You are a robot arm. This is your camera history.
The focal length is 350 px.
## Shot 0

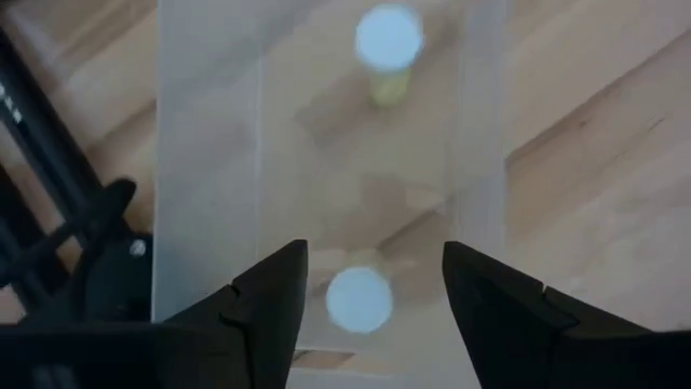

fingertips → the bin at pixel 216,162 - 15.2 cm
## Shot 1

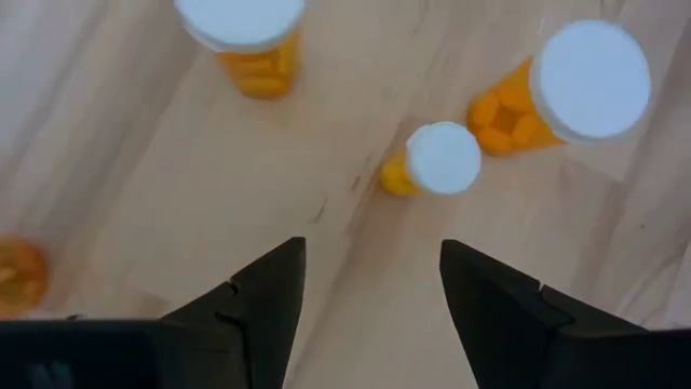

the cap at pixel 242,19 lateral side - Left
